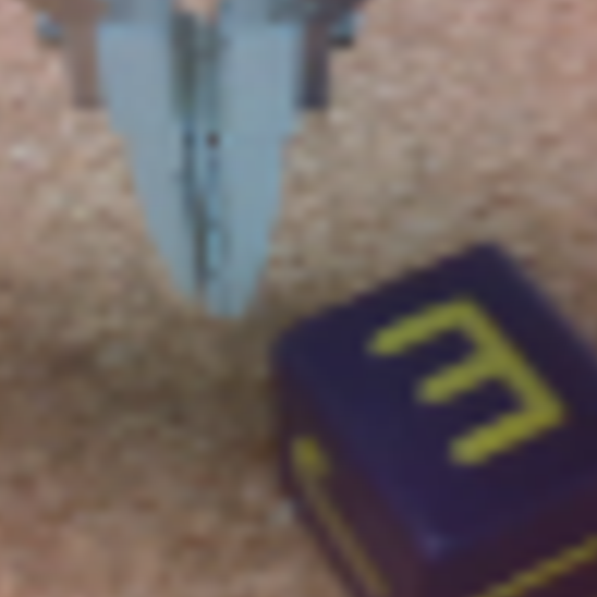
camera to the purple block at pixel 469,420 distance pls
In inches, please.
About 5.8 in.
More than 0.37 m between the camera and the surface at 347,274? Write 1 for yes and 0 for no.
0
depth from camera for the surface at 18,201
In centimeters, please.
About 21.9 cm.
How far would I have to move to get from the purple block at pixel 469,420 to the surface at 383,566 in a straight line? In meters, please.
About 0.021 m.
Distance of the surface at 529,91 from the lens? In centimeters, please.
About 23.6 cm.
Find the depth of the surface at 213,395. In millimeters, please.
About 193 mm.
